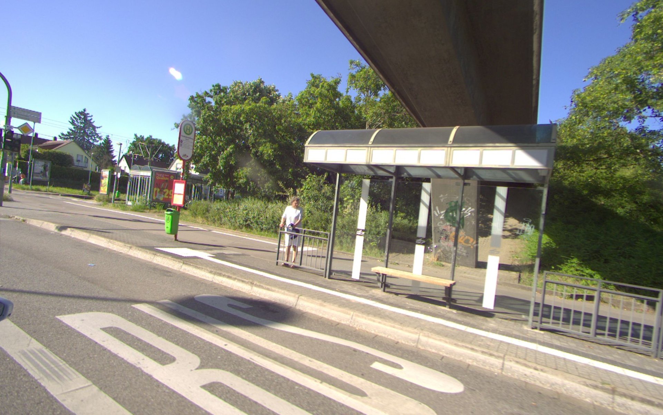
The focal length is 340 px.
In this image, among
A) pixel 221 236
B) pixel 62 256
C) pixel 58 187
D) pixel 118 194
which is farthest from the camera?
pixel 58 187

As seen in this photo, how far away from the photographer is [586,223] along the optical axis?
1341 cm

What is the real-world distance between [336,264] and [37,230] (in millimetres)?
8670

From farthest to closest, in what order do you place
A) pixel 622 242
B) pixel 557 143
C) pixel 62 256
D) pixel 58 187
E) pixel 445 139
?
pixel 58 187 > pixel 622 242 > pixel 62 256 > pixel 445 139 > pixel 557 143

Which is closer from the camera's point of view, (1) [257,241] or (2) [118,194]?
(1) [257,241]

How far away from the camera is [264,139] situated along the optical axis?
647 inches

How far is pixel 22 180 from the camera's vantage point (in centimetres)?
3749

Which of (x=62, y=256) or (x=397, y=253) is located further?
(x=397, y=253)

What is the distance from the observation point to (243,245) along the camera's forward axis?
1165 cm

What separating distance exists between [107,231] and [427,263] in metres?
10.2

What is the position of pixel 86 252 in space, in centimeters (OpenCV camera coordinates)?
(-551, 77, 761)

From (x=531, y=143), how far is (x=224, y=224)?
14.9 m

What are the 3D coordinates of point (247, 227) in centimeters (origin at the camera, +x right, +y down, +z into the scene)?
(-414, 51, 1643)

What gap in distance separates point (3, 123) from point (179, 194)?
10.7 m

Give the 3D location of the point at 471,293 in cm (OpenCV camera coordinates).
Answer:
(329, 173, 806)

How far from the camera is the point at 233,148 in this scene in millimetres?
16112

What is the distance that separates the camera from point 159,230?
12.6 m

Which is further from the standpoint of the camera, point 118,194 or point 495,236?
point 118,194

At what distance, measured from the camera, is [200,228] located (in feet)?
51.7

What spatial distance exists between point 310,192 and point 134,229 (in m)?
6.66

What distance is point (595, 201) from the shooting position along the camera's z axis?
15122mm

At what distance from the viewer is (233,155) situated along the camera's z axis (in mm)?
15763

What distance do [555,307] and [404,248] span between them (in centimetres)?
622
